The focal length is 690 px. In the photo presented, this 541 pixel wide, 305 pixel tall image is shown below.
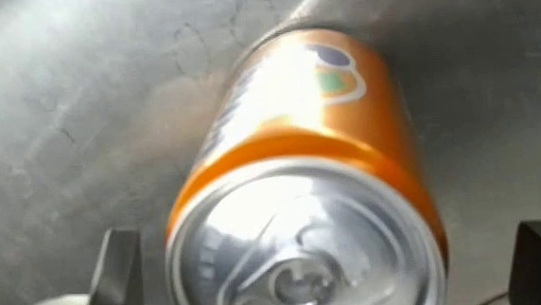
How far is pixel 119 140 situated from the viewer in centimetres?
22.1

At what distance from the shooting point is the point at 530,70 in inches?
8.26

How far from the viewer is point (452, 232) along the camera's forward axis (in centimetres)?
22.6

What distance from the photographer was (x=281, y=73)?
0.168 m

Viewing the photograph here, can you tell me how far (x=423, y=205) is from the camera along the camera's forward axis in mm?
128

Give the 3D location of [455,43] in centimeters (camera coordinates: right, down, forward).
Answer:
(5.2, -3.1, 20.9)

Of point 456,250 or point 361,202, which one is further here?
point 456,250

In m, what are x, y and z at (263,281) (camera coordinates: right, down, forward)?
(-0.002, 0.025, 0.132)

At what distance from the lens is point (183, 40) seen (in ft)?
0.690

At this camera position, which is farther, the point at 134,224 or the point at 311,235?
the point at 134,224

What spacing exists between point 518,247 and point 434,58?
0.223 ft

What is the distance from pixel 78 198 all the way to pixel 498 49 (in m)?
0.138

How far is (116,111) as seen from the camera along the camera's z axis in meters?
0.218

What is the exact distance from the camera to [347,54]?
0.607 ft

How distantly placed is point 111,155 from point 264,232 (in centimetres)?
10.7

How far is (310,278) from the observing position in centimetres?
13.1

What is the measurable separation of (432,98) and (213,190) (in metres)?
0.107

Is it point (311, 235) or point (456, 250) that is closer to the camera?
point (311, 235)

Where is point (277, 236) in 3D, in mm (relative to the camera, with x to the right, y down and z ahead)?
(1, 16, 129)

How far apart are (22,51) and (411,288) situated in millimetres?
143
